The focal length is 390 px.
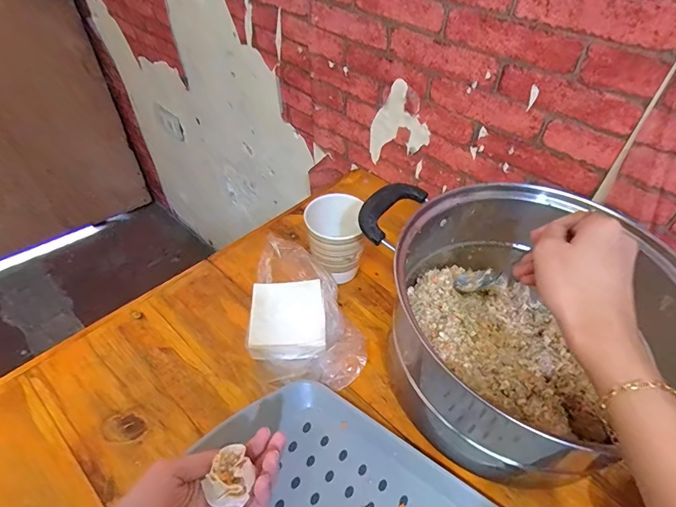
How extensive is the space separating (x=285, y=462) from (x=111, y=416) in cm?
17.1

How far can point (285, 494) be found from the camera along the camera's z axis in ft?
1.08

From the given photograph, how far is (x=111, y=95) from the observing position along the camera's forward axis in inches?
51.40

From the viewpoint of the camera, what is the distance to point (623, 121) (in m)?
0.37

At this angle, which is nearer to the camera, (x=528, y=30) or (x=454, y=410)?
(x=454, y=410)

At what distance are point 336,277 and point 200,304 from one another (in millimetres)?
164

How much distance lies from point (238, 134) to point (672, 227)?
2.649ft

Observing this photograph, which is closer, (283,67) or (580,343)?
(580,343)

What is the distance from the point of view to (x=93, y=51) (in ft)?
3.84

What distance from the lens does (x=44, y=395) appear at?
0.39m

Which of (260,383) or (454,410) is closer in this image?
(454,410)

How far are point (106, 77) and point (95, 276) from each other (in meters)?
0.67

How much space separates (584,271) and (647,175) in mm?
209

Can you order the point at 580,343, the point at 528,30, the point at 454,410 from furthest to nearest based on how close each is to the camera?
the point at 528,30 > the point at 454,410 > the point at 580,343

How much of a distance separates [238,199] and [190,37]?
39.3 cm

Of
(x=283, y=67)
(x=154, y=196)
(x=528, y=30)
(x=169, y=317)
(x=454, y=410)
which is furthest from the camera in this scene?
(x=154, y=196)

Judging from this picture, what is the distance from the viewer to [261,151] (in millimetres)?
887

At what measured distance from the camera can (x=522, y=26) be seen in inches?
15.20

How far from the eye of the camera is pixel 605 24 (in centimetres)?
34.1

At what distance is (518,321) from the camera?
449 millimetres

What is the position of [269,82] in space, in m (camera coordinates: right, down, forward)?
(-0.129, -0.323, 0.753)

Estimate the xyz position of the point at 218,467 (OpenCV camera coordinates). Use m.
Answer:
(-0.084, 0.152, 0.279)

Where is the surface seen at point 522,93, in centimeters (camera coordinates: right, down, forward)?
(19.9, -17.2, 41.9)
